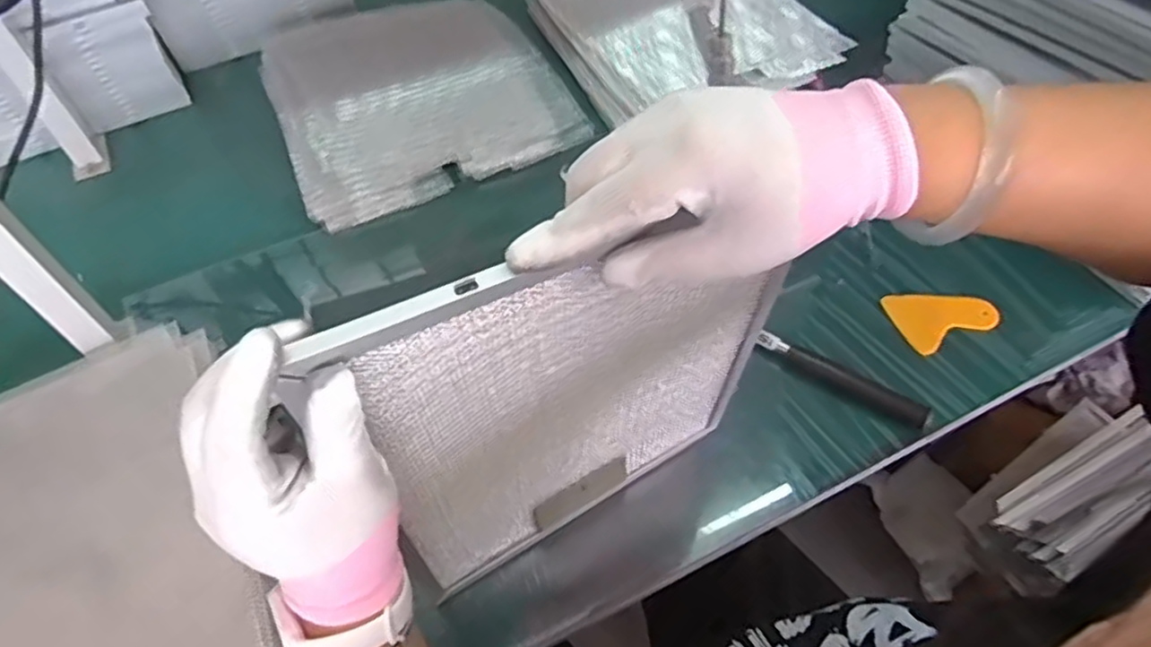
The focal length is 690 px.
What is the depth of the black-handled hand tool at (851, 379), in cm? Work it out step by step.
Edges: (757, 339), (931, 423)
Actual span parallel to the image plane ≈ 18.0 cm
Span in the image = sqrt((931 - 757)^2 + (423 - 339)^2) = 193 px
Distance from the camera = focal length * actual span / span in the image = 690 * 18.0 / 193 = 64.4 cm
